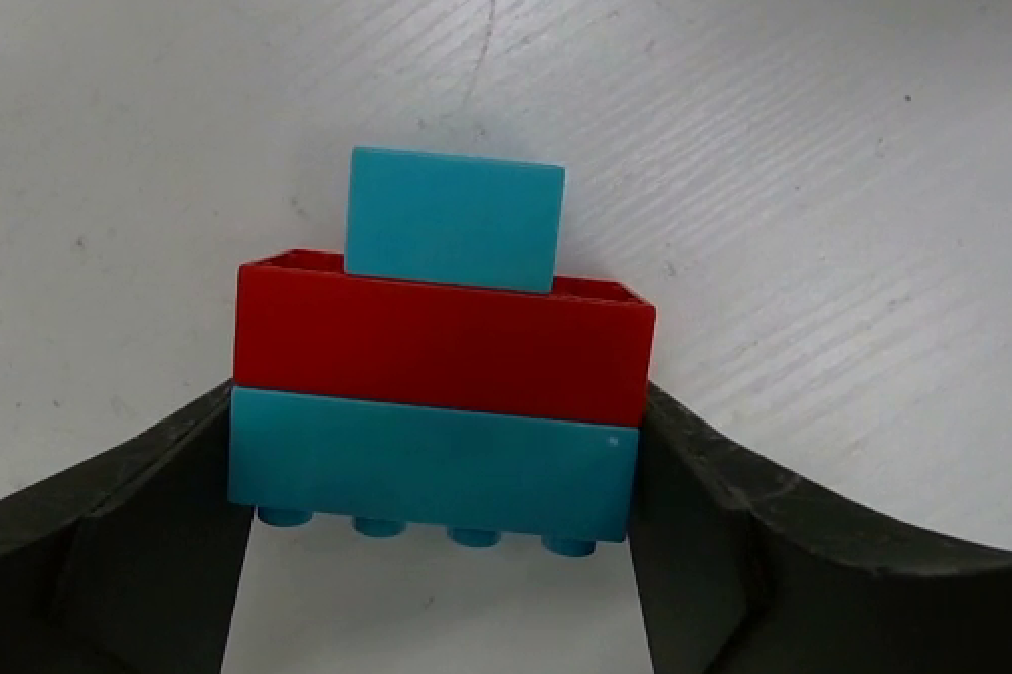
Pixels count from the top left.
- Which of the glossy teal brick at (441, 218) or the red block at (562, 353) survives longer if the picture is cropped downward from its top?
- The red block
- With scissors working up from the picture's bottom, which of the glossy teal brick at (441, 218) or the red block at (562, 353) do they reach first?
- The red block
